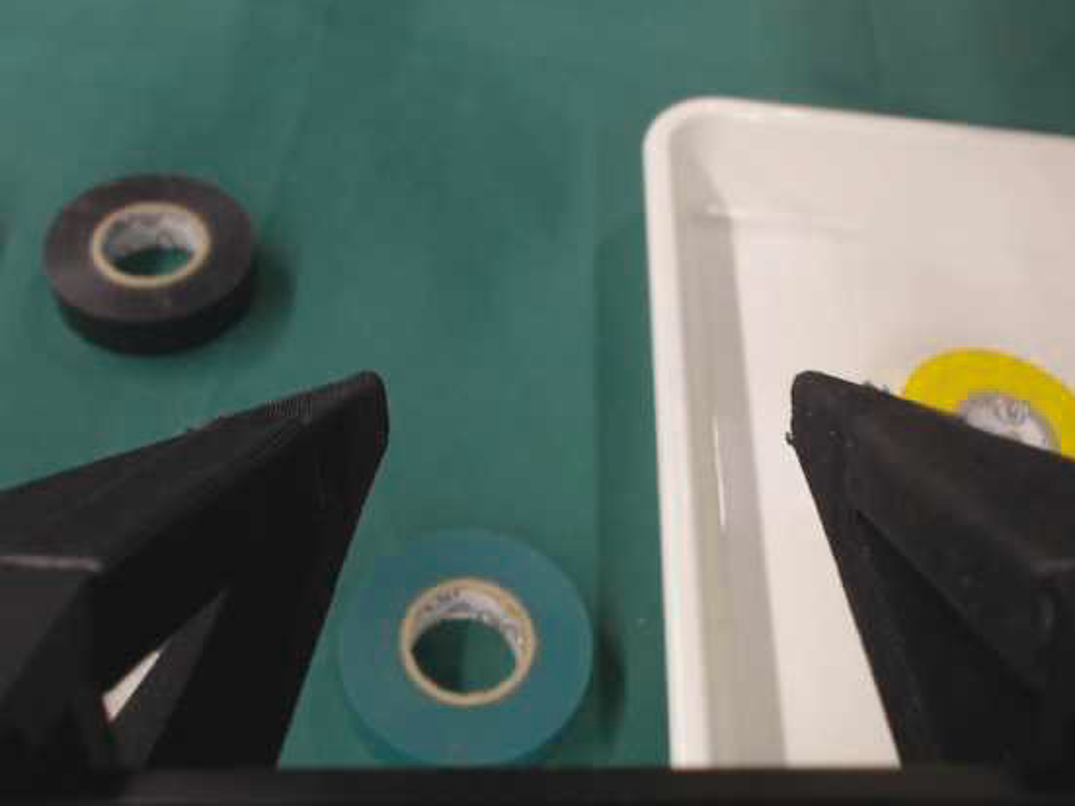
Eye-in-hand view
### Estimate the black tape roll at (119, 309)'s real width, not how big it looks in the image.
Roughly 6.3 centimetres.

### Range to the black tape roll at (119, 309)?
Roughly 39.1 centimetres.

### Need the closer of the yellow tape roll at (1007, 397) and the teal roll at (453, 576) to the camera.
The teal roll.

